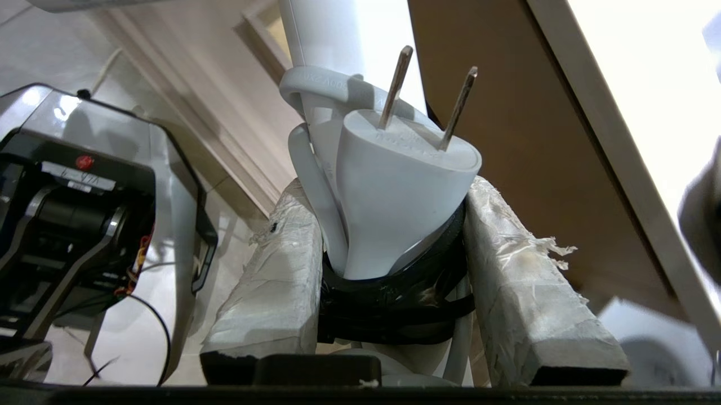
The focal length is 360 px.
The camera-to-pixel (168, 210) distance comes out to 0.67 m.
